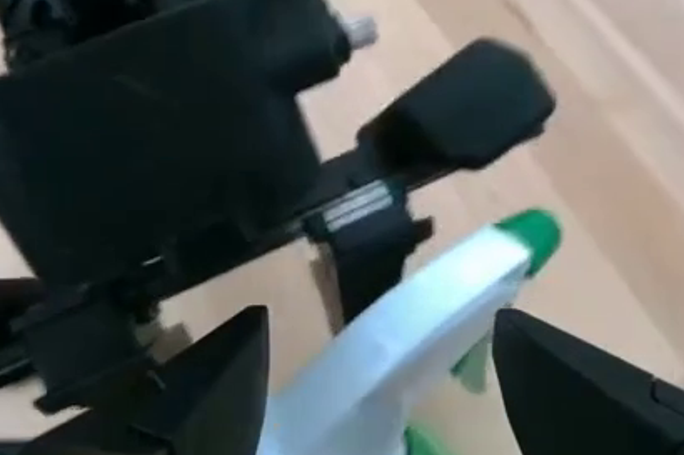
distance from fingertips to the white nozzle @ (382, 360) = 0.8cm.
